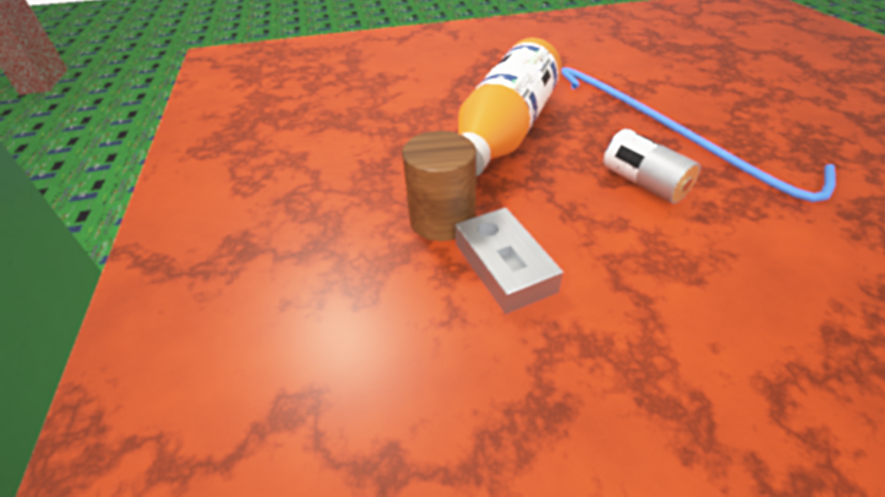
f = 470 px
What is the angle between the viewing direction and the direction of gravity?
about 46°
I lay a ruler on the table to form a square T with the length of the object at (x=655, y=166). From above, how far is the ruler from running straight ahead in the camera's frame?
about 54°
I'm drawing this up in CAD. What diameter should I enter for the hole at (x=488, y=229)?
about 1.4 centimetres
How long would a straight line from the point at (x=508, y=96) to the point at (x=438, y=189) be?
about 11.9 centimetres
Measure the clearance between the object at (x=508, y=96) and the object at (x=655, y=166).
about 6.4 centimetres
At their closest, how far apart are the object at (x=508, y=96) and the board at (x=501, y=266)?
about 4.1 centimetres
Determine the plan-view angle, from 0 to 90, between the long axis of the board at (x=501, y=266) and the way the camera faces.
about 22°
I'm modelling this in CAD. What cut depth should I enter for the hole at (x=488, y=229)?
about 0.6 centimetres
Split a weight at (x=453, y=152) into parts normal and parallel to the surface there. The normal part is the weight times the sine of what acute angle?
about 90°
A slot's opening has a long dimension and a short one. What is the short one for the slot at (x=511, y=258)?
about 1.0 centimetres
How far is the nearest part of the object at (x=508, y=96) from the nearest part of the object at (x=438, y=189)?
about 1.4 centimetres
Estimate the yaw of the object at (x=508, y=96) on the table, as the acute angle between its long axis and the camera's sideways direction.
about 66°
